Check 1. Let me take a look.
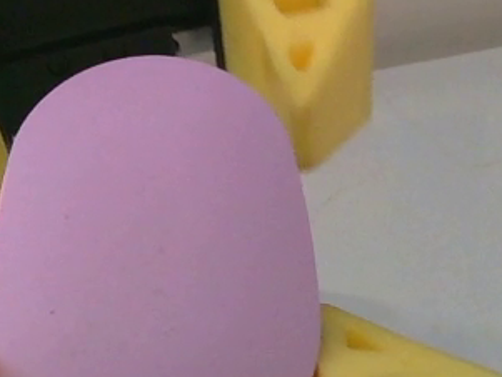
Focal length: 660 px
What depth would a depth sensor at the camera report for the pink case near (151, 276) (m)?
0.076 metres.
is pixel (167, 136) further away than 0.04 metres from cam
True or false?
True.
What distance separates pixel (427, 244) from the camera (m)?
0.544 metres.
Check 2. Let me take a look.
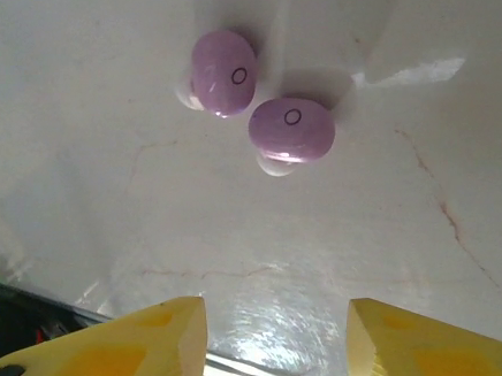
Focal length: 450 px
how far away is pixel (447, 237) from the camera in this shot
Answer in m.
0.118 metres.
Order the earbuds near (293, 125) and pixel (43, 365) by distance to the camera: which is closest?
Pixel (43, 365).
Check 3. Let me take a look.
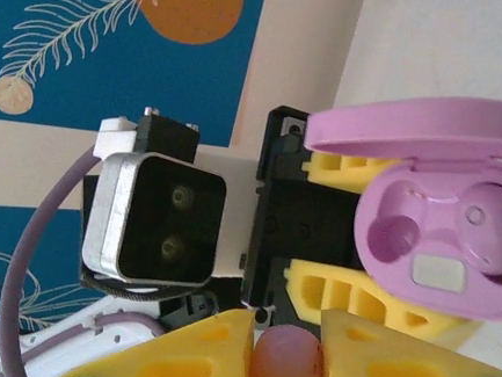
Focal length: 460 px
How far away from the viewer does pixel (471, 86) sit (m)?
0.463 metres.
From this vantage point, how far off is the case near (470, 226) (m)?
0.106 metres.
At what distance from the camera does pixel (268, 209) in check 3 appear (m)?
0.184 metres.
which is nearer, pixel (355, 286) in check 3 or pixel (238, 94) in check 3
Pixel (355, 286) in check 3.
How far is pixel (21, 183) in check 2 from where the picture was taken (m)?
0.243 metres.
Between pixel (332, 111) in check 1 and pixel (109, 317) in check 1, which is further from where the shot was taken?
Pixel (332, 111) in check 1.
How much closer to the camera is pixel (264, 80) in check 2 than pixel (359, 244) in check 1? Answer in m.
0.440 metres.
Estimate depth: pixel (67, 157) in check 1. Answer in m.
0.082 metres.
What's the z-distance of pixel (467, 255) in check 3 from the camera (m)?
0.107 metres.
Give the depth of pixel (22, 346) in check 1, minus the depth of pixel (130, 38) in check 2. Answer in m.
-0.055 metres.
